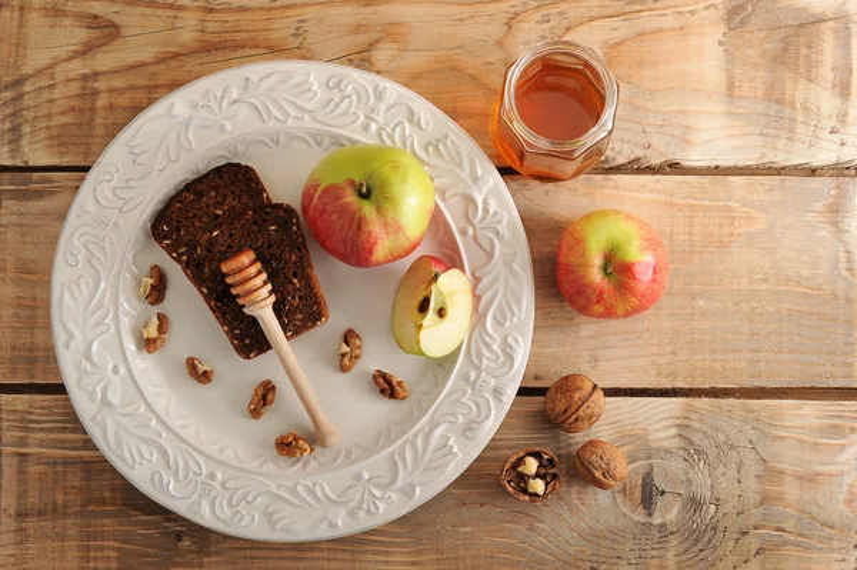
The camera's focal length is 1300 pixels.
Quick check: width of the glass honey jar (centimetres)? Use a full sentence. Side to side, the width of the glass honey jar is about 6.9 centimeters.
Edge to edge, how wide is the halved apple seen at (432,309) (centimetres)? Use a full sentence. Side to side, the width of the halved apple seen at (432,309) is about 4.5 centimeters.
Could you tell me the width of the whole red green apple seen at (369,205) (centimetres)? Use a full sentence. In reality, the whole red green apple seen at (369,205) is 7.5 centimeters wide.
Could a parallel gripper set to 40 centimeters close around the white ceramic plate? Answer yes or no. Yes
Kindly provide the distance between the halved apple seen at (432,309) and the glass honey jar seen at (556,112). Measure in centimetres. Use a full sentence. The segment joining the halved apple seen at (432,309) and the glass honey jar seen at (556,112) has a length of 14.0 centimeters.
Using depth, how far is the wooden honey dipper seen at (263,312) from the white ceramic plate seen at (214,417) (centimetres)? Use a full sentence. As the crow flies, the wooden honey dipper seen at (263,312) to the white ceramic plate seen at (214,417) is 7.9 centimeters.
